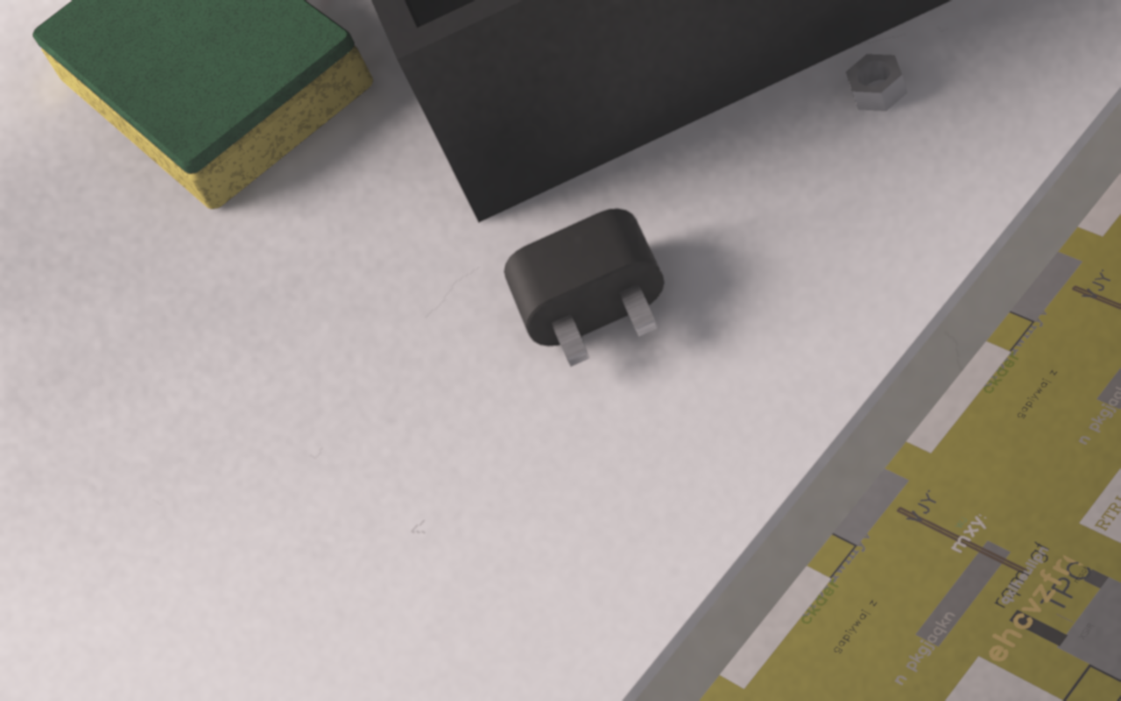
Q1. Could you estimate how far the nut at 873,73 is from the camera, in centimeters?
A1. 76.9 cm

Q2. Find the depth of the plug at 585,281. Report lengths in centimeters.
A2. 72.8 cm

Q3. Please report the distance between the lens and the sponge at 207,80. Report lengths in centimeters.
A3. 83.2 cm

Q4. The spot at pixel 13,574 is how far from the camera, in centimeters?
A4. 75.3 cm

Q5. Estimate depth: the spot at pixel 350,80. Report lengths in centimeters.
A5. 83.3 cm

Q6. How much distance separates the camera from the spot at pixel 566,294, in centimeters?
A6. 72.8 cm

